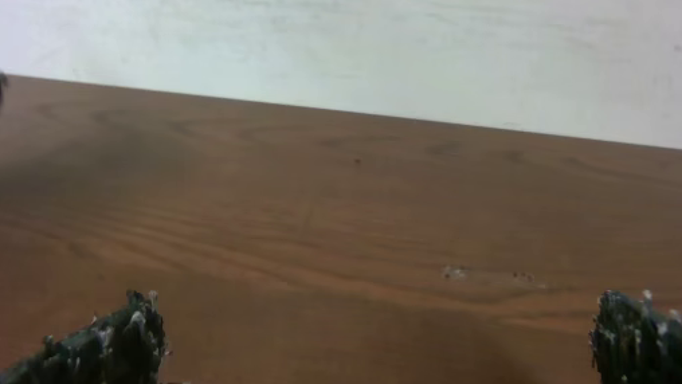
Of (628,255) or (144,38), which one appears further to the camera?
(144,38)

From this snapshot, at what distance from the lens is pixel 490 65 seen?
536 mm

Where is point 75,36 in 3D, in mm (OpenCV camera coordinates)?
(-379, -223, 638)

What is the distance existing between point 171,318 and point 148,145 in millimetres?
270

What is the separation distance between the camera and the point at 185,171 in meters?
0.470

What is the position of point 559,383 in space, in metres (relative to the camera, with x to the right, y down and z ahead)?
(0.138, 0.121, 0.268)

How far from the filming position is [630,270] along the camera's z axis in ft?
1.164

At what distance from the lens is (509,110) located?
1.846 ft

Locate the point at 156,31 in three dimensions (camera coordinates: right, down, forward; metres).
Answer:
(-0.253, -0.221, 0.607)

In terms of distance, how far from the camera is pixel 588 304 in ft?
1.057

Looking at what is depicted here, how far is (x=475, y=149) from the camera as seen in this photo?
530mm

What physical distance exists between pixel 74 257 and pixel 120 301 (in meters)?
0.070

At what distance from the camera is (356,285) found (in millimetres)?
337

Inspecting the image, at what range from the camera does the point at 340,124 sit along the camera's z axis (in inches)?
22.76

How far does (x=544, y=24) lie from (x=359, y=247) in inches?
14.25

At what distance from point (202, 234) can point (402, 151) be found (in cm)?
25.2

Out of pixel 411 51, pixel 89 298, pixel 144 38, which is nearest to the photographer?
pixel 89 298

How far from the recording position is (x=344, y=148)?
520 mm

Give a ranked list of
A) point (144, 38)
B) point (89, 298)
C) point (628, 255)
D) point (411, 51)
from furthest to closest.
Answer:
point (144, 38) → point (411, 51) → point (628, 255) → point (89, 298)

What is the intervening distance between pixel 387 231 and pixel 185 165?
234mm

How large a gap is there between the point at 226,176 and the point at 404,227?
19.5 cm

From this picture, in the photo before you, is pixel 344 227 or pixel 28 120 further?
pixel 28 120

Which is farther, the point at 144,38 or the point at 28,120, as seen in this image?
the point at 144,38
